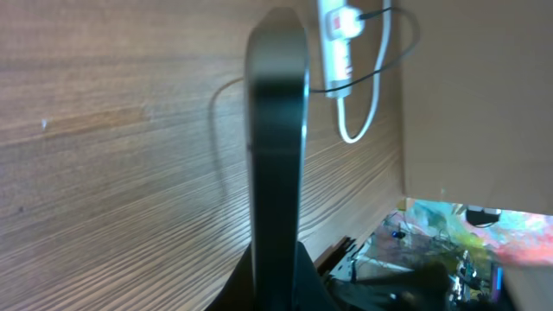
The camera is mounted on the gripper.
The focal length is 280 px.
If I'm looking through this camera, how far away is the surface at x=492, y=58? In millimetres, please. Roughly 681 millimetres
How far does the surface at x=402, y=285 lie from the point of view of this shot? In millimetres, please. Roughly 207 millimetres
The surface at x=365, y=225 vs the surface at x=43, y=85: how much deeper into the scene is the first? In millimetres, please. Roughly 486 millimetres
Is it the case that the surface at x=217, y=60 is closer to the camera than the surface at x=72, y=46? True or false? False
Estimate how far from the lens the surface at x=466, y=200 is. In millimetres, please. Roughly 808 millimetres
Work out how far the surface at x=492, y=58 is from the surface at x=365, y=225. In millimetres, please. Roughly 517 millimetres
